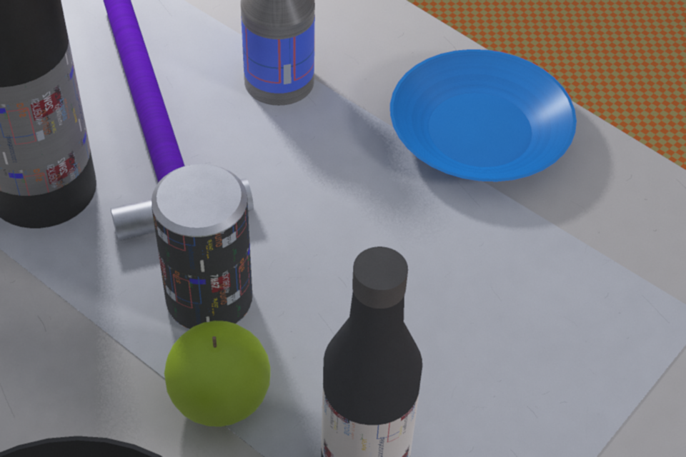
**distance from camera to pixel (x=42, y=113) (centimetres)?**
~87.6 cm

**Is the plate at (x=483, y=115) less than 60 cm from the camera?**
No

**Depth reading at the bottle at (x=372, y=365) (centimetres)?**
~69.4 cm

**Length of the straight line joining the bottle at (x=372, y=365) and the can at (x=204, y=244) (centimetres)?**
~18.1 cm

